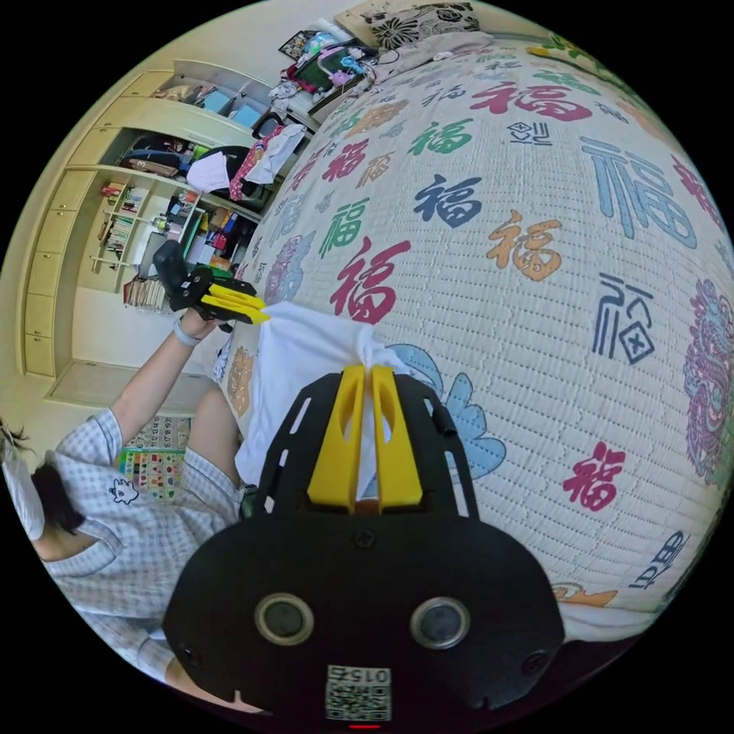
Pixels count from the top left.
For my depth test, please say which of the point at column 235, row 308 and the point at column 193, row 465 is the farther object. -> The point at column 193, row 465.
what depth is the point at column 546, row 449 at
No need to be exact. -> 9 centimeters.
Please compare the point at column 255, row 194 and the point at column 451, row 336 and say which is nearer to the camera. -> The point at column 451, row 336.
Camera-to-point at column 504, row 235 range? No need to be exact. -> 11 centimeters.
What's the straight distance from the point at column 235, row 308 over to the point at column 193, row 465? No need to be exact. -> 39 centimeters.
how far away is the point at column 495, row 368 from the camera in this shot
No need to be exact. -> 11 centimeters.
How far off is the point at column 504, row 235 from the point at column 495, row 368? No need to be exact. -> 9 centimeters.
